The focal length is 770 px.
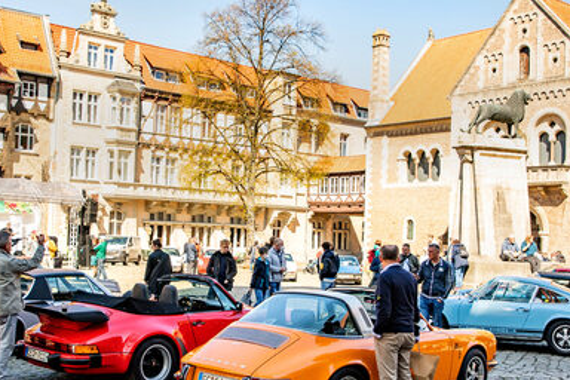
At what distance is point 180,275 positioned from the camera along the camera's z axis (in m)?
11.0

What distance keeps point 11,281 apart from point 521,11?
3175 cm

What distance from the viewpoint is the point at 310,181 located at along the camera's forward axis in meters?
39.6

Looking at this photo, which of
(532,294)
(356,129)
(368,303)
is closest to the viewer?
(368,303)

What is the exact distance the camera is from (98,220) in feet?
147

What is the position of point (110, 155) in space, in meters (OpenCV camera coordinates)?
(-10.47, -2.10, 46.30)

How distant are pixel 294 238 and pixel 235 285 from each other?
1080 inches

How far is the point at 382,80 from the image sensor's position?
4591cm

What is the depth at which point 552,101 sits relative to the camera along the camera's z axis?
34.1m

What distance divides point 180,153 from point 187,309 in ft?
112

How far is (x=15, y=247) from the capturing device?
3321 cm

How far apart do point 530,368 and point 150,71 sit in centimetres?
4133

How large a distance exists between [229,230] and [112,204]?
28.0 ft

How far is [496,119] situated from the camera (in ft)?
77.8

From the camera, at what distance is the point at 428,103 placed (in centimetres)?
4262

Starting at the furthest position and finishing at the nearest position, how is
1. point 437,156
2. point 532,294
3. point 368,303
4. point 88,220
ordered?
point 437,156 > point 88,220 > point 532,294 > point 368,303

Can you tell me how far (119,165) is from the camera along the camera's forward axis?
153 feet

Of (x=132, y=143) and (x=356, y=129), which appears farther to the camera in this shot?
(x=356, y=129)

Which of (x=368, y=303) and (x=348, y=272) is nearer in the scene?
(x=368, y=303)

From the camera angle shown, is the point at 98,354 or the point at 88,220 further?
the point at 88,220

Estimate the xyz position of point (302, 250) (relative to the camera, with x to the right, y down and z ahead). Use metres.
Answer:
(1.22, 4.26, 54.31)

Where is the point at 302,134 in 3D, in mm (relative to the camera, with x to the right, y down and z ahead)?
(852, -2770, 38015)

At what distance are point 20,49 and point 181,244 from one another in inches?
586
